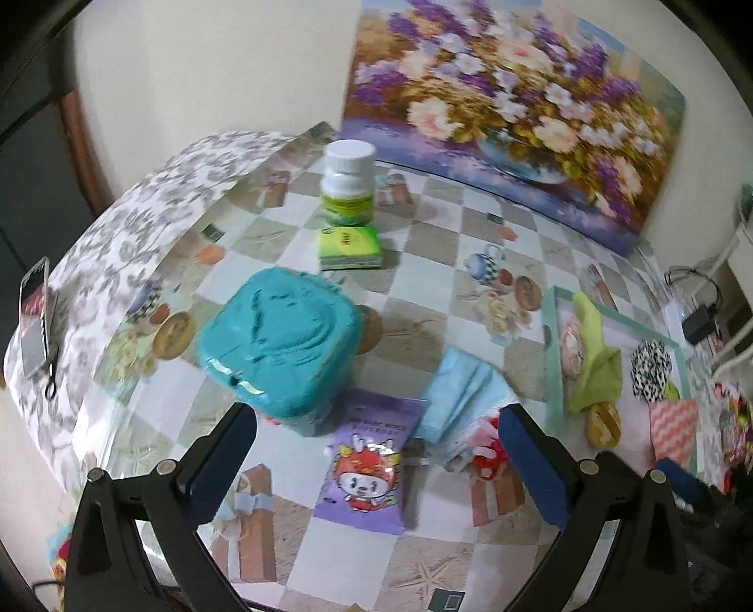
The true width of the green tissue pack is 0.064 m.
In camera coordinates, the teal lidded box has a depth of 0.142 m.
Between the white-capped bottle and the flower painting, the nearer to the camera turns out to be the white-capped bottle.
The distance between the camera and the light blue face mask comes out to 0.210 m.
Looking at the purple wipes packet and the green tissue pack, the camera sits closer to the purple wipes packet.
